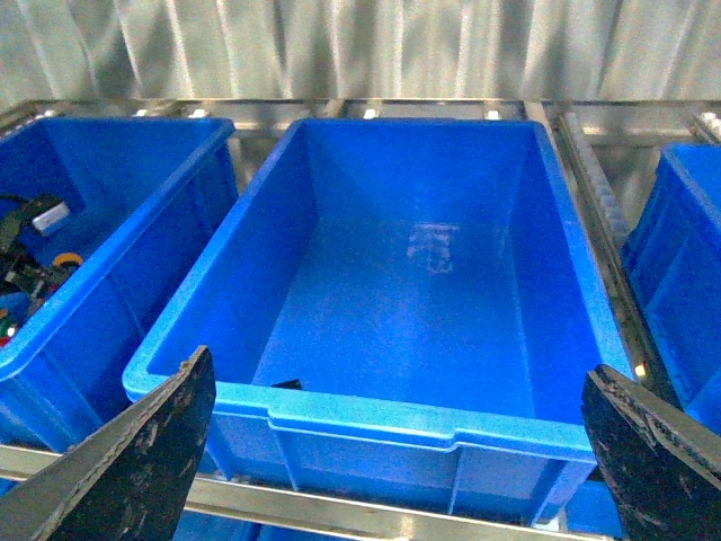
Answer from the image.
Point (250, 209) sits 0.50 m from the camera.
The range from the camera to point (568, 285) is 0.41 m.
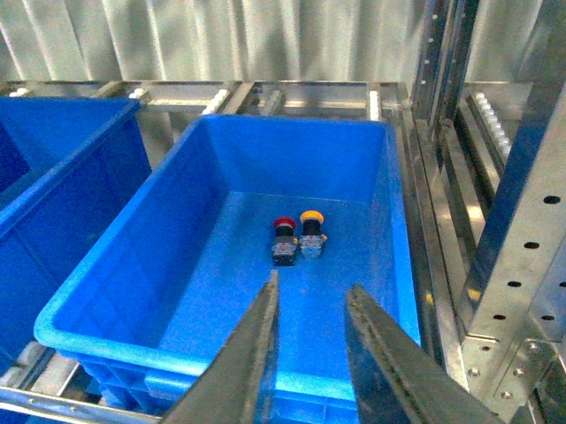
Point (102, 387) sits 0.37 m from the camera.
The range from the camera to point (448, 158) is 0.83 m.
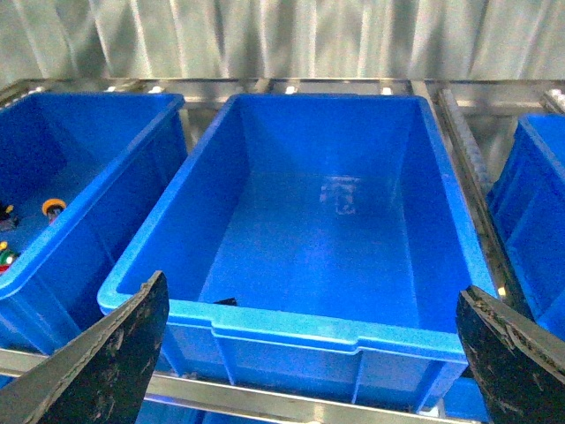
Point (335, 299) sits 0.51 m from the camera.
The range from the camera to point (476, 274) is 0.32 m.
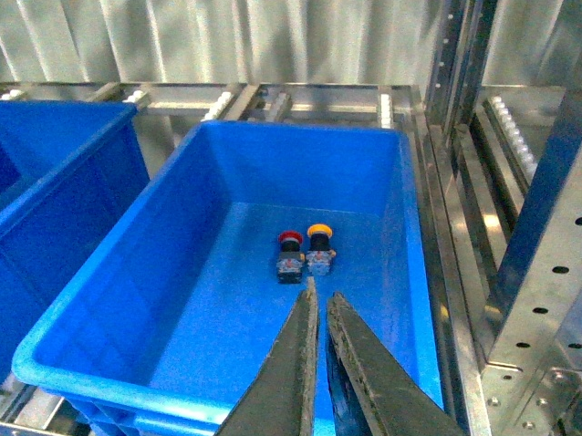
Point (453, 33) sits 0.83 m from the camera.
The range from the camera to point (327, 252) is 0.56 m.
